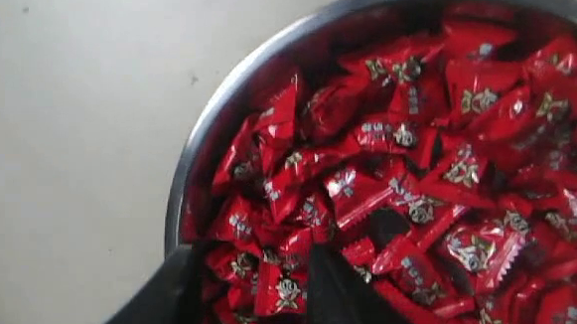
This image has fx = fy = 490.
What is the lateral distance, with direction, from the gripper tips to the bowl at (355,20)? A rough figure will do. Say it as you would aloud. -> Right by four centimetres
How far vertically does the bowl sit from the gripper's forward line, in the gripper's own frame? A rough figure will do. Say it as you would aloud. -> Up by five centimetres
Would the bowl remain out ahead of the end effector after it moves 30 centimetres forward? -> No
